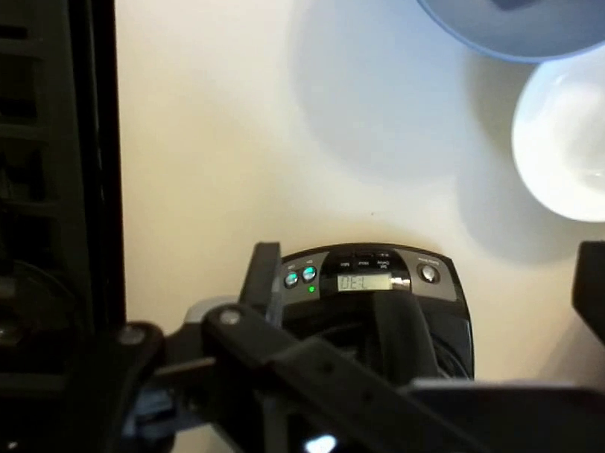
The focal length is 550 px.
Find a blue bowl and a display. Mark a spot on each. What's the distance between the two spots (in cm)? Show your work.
Blue bowl: pixel (533, 13), depth ~ 33.8 cm
Display: pixel (351, 283), depth ~ 37.2 cm
Offset across the image ~ 20.6 cm
Depth offset = 37.2 - 33.8 = 3.4 cm
Straight-line distance = sqrt(offset across the image**2 + depth offset**2) = sqrt(20.6**2 + 3.4**2) = 20.9 cm
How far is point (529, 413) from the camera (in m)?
0.089
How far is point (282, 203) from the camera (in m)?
0.391
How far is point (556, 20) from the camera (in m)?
0.326
